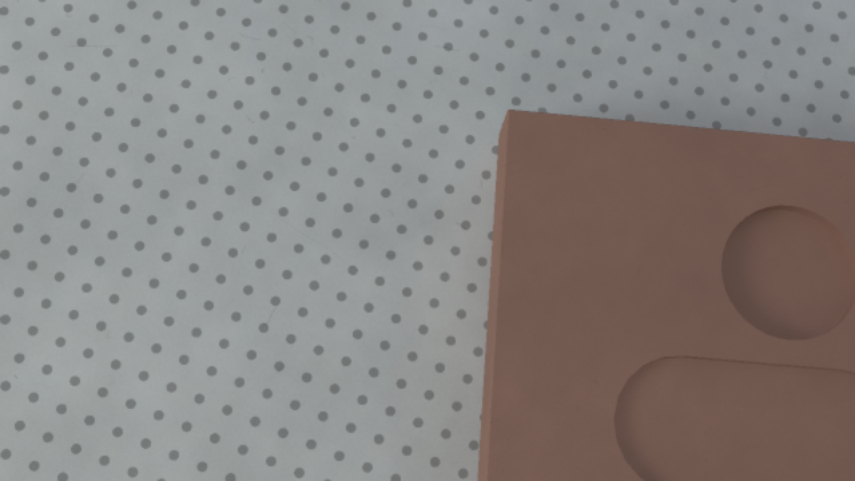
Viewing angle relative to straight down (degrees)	16
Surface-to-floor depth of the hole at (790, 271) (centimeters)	0.6
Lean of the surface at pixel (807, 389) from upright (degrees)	90
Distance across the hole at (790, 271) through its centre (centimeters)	5.3
